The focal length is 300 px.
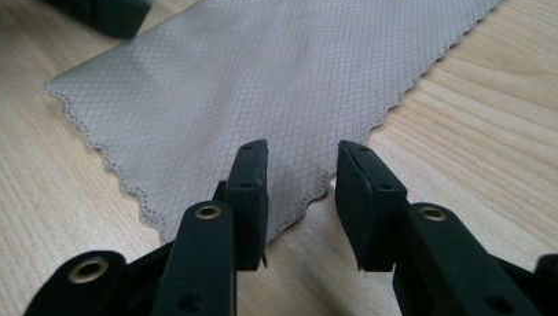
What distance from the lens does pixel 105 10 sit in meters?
0.117

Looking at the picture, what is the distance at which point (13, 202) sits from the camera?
0.114 m

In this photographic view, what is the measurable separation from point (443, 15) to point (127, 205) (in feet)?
0.600

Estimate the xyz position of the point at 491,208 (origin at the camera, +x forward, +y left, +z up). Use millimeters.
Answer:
(107, -77, -18)

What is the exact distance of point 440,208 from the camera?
2.64 inches

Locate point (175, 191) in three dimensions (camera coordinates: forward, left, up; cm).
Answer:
(11.4, 4.0, -1.3)

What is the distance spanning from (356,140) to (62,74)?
0.461 ft

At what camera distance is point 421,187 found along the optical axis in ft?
0.368

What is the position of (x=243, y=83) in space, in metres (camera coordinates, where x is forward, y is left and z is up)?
(0.139, 0.016, 0.035)

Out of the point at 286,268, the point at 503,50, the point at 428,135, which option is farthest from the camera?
the point at 503,50

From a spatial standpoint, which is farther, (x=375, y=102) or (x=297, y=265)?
(x=375, y=102)

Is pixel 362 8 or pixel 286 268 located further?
pixel 362 8

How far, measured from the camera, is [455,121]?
12.7 centimetres

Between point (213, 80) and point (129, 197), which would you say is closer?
point (129, 197)

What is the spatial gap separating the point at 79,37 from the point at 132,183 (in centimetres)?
10.3

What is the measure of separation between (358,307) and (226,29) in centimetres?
14.1

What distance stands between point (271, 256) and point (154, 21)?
146 mm

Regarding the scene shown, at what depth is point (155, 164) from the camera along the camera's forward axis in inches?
4.74

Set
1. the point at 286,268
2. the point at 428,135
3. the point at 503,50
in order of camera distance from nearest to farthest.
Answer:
the point at 286,268
the point at 428,135
the point at 503,50

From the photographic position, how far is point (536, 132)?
0.123 meters

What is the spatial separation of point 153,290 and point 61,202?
0.078 metres

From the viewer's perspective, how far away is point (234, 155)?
11.9 centimetres

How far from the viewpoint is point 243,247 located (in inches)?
2.98
